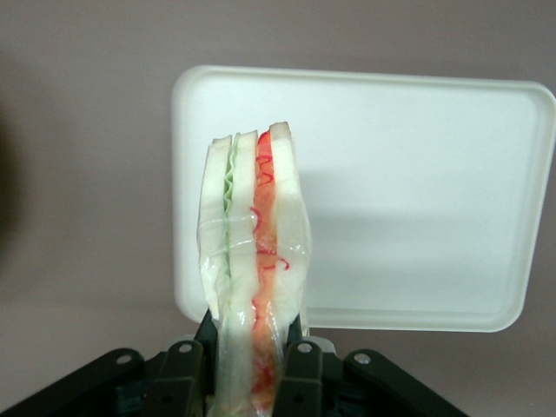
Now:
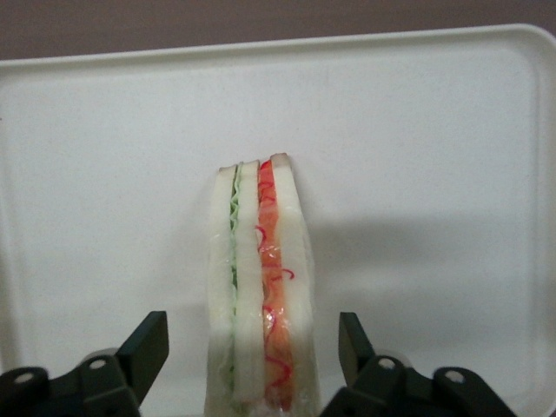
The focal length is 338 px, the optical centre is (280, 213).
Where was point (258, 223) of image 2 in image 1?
moved
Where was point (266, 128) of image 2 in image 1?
[366, 130]
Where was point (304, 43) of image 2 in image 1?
[399, 78]
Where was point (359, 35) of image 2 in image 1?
[434, 78]
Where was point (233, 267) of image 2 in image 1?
moved
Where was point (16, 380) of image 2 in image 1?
on the gripper
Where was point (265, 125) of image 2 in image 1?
[366, 128]
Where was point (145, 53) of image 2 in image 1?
[297, 72]
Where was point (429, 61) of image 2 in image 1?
[475, 99]
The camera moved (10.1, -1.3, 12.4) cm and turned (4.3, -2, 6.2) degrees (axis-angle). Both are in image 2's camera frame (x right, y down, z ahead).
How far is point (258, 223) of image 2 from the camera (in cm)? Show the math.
Same point in image 1: it moved, so can't triangulate
Depth ~ 17.6 cm
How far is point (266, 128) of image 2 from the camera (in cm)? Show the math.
Same point in image 1: (366, 130)
Lens distortion: small
With the camera's turn undone = (366, 130) rotated by (-4.3, 2, -6.2) degrees = (369, 146)
Disparity in x = 369 - 266 = 103 px
Pixels from centre = 369 - 280 = 89 px
Depth = (focal length * move right - pixels from centre * move ahead) / disparity = (338 * 10.1 - 89 * 12.4) / 103 = (3413.8 - 1103.6) / 103 = 2310.2 / 103 = 22.4 cm
